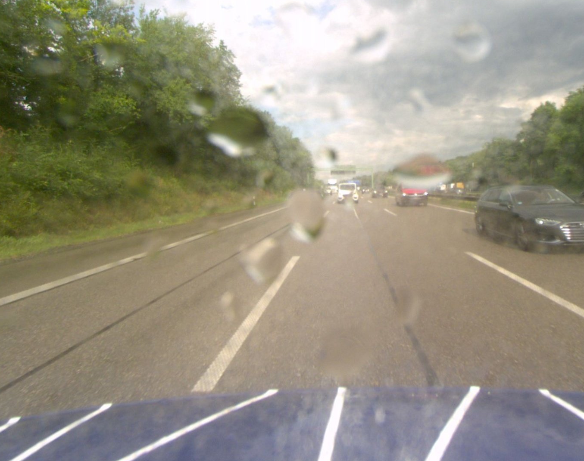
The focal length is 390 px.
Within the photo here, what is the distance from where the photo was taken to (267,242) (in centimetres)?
1255

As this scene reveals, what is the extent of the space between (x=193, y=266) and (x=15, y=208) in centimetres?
922

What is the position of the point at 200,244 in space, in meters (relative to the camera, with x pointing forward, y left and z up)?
(12.85, 2.74, -0.39)

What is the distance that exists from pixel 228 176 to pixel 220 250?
37071 mm

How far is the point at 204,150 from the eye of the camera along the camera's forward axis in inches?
1726

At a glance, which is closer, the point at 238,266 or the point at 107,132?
the point at 238,266

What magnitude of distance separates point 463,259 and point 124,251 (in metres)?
9.46

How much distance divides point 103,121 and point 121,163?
10.6 feet

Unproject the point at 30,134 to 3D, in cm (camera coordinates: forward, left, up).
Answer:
(1804, 1093, 416)

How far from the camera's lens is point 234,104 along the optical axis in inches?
1689

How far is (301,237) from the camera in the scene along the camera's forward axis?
13.4 m

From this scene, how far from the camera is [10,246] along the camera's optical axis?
1404 cm

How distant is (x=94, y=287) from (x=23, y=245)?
8.56 meters

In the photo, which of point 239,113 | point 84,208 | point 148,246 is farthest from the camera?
point 239,113

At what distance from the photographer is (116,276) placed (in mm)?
8637

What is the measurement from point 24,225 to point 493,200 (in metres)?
15.6

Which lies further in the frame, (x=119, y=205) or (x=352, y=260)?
(x=119, y=205)

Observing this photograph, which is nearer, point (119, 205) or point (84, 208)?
point (84, 208)

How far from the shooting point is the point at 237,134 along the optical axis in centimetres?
4373

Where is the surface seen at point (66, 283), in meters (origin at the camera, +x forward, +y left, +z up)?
(8.35, 4.23, -0.96)

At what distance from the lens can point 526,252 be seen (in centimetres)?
855

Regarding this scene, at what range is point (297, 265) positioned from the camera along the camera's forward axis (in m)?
8.69

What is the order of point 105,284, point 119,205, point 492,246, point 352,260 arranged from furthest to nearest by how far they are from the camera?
point 119,205 > point 492,246 > point 352,260 > point 105,284
